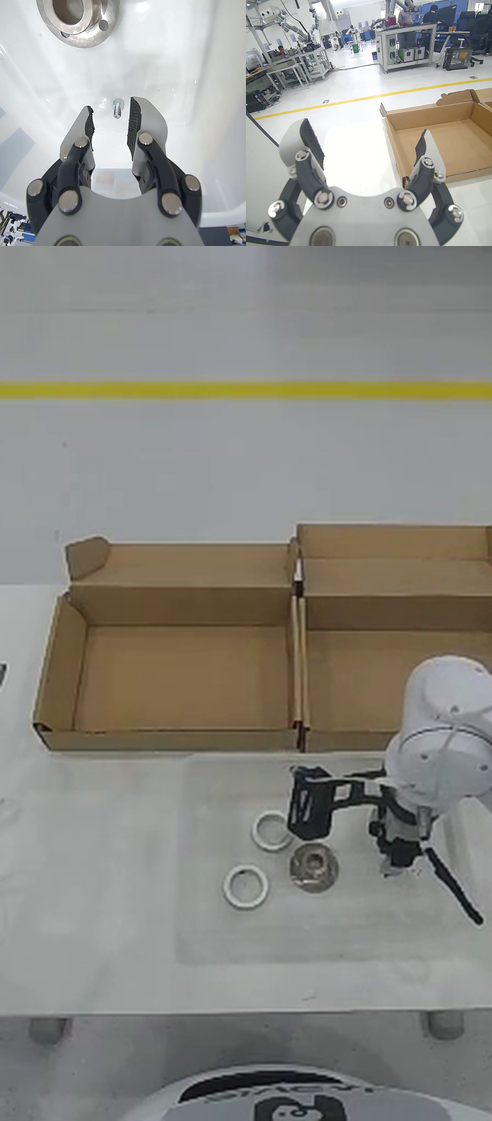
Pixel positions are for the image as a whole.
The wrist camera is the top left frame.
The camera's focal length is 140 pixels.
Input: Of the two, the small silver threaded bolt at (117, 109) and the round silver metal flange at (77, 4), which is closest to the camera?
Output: the round silver metal flange
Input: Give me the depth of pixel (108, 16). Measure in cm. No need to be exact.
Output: 9 centimetres
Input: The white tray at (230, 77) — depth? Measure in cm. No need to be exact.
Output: 12 centimetres
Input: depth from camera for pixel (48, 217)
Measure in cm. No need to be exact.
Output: 6 centimetres
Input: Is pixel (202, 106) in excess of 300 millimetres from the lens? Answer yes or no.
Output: no
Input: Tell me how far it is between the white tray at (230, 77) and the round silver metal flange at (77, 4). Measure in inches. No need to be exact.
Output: 6 inches
